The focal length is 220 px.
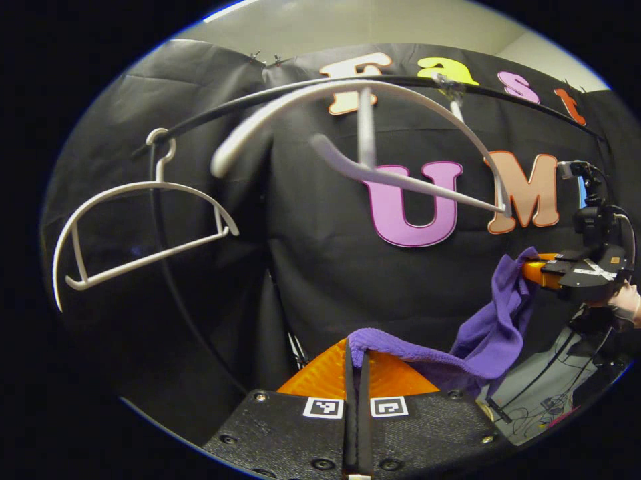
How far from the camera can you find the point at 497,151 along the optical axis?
41.8 cm

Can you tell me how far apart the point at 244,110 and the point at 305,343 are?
95.6 cm

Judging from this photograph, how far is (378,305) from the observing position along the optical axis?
627mm

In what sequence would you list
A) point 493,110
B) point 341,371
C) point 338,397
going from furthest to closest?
point 493,110 → point 341,371 → point 338,397

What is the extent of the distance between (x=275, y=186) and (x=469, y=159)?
606 mm

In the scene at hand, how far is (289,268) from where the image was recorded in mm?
698

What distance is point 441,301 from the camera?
56.1 cm

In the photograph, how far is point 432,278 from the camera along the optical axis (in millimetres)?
561

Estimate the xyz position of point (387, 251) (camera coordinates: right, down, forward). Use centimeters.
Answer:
(19.4, 3.9, 59.6)

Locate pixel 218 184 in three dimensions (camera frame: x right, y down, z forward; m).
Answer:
(-0.267, -0.159, 0.486)

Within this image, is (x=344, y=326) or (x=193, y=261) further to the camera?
(x=344, y=326)

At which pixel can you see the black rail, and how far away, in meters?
[249, 103], 0.179 meters

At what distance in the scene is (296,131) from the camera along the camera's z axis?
605 mm

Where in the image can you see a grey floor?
(543, 393)

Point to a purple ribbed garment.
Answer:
(483, 333)

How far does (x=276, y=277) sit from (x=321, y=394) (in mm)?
671

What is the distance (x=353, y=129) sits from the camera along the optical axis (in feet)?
1.83

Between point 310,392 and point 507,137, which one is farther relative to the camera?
point 507,137

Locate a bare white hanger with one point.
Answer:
(363, 133)

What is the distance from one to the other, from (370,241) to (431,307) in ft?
1.01

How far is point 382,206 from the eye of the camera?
1.925ft
